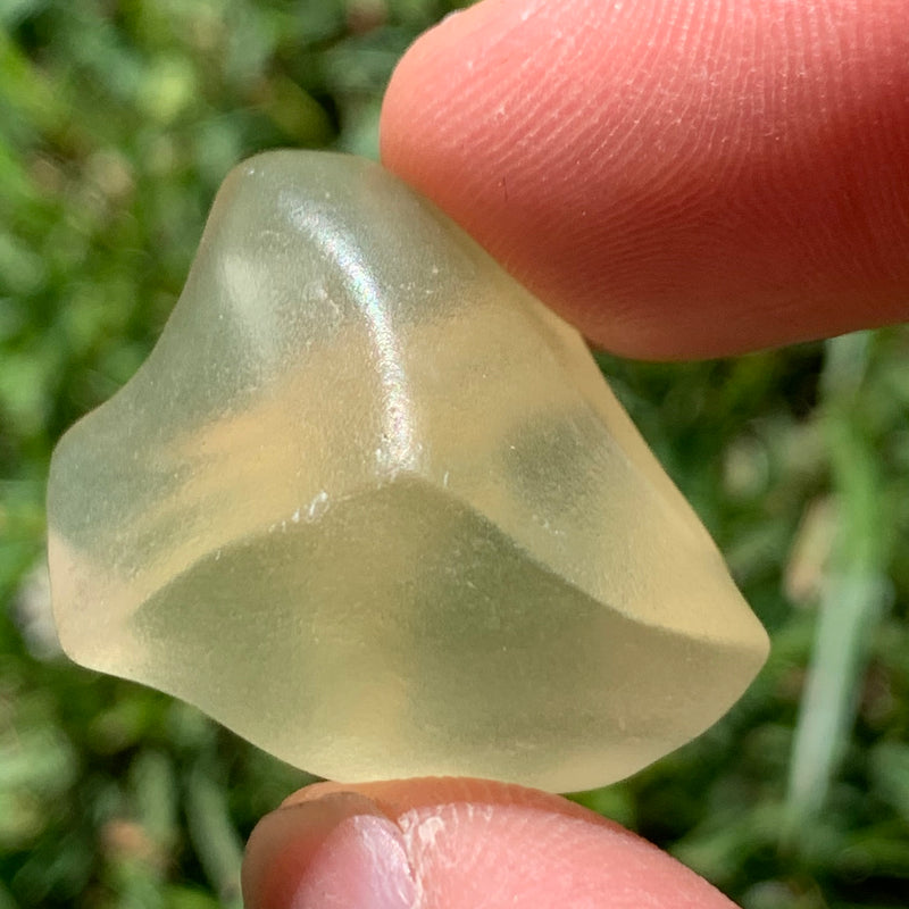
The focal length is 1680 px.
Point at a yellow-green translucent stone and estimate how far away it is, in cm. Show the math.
Location: (390, 510)
Endpoints: (157, 345), (702, 726)
Size in the image = √((702 − 157)² + (726 − 345)²) = 665 px
Real size ≈ 2.7 cm
Depth = focal length × real size ÷ size in the image = 1680 × 2.7 ÷ 665 = 6.8 cm
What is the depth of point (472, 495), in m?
0.065
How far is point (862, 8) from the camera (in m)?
0.070
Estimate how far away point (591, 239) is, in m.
0.076
